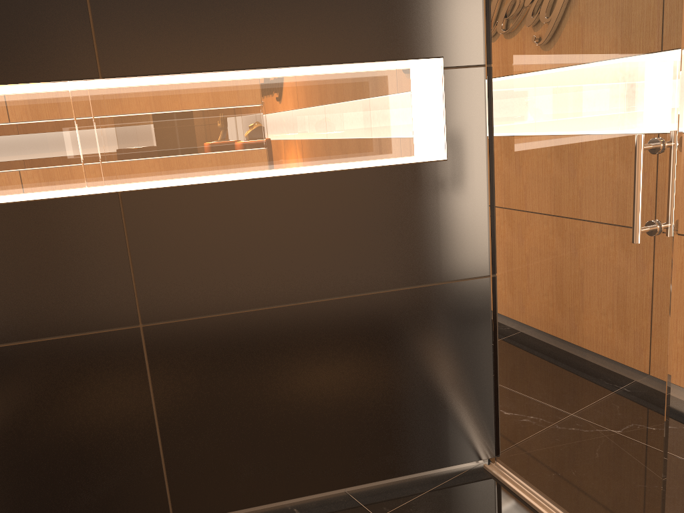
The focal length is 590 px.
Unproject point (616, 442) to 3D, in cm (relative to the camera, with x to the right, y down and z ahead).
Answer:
(95, 64, 205)

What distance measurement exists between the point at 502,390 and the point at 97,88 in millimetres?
2042

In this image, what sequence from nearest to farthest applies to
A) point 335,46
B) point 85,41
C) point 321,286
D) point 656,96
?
point 656,96 < point 85,41 < point 335,46 < point 321,286

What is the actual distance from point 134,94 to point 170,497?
1.62 metres

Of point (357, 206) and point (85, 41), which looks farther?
point (357, 206)

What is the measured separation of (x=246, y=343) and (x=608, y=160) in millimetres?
1486

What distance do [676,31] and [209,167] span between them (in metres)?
1.56

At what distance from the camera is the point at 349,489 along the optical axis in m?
2.70

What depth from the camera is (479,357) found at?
2.64 meters

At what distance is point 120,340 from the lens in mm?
2282

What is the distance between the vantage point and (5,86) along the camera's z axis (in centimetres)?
203

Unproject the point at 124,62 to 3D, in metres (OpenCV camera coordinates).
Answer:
(-0.77, -0.68, 2.09)

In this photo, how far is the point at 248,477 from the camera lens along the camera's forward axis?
2516mm

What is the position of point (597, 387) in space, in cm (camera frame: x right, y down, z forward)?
(90, 46, 209)

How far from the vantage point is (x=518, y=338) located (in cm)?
246

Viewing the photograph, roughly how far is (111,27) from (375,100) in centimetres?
98

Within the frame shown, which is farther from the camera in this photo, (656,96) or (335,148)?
(335,148)

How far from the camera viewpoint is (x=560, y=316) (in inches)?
86.8

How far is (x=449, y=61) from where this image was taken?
7.70 ft

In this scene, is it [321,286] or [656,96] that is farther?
[321,286]

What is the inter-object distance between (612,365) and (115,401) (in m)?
1.85

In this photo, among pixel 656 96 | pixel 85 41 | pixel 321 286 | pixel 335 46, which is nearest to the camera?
pixel 656 96

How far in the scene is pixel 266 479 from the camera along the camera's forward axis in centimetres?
254
